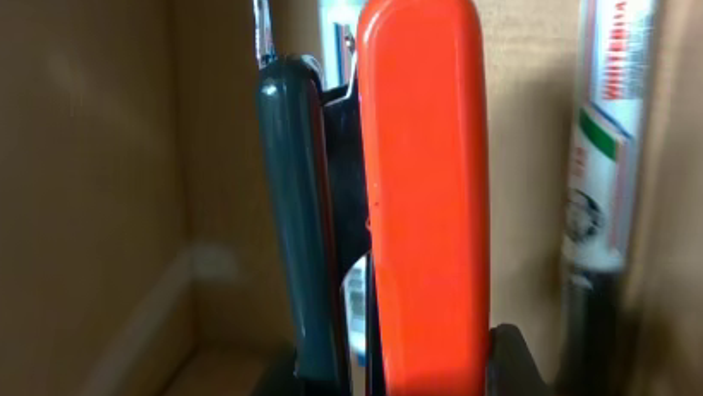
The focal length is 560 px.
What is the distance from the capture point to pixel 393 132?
0.066 meters

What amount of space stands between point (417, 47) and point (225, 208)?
113mm

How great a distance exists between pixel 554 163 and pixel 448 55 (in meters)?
0.088

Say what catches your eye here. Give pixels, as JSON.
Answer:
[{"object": "box wall", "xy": [4, 131]}, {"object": "white marker", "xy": [611, 98]}]

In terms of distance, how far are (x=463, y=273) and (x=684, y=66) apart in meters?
0.092

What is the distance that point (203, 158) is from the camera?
0.161m

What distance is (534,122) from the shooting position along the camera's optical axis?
13.8cm

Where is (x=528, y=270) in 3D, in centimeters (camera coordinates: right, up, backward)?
(4.9, -2.0, -15.2)

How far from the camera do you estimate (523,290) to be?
0.155 m

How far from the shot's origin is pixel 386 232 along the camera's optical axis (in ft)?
0.231

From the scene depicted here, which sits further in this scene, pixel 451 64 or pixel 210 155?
pixel 210 155

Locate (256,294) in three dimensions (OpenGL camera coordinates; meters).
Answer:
(-0.028, -0.029, -0.172)

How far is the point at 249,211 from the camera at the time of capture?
6.44 inches

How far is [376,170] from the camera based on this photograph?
68 millimetres

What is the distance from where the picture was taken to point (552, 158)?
14.0 centimetres

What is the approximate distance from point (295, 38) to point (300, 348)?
3.56 inches

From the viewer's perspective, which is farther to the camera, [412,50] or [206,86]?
[206,86]

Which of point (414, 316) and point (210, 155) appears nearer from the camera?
point (414, 316)
